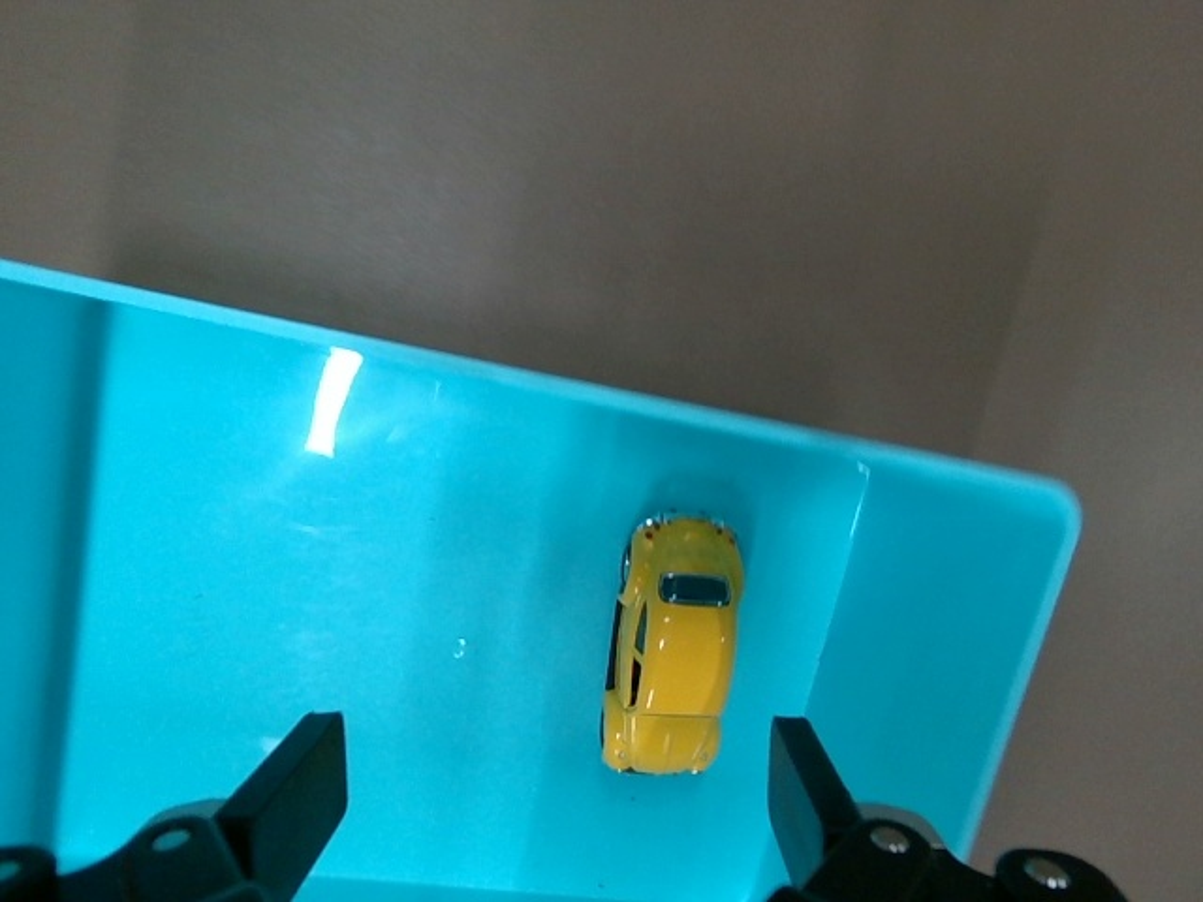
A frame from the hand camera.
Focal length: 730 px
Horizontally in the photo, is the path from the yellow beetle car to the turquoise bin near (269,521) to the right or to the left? left
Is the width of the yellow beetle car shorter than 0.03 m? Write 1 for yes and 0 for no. 0
